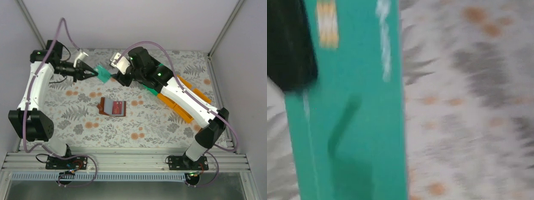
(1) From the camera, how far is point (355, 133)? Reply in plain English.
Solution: Looks like 108 mm.
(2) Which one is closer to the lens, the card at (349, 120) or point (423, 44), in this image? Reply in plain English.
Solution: The card at (349, 120) is nearer the lens.
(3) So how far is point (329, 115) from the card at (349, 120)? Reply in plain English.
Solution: Around 8 mm.
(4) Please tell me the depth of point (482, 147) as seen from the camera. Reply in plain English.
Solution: Maybe 473 mm.
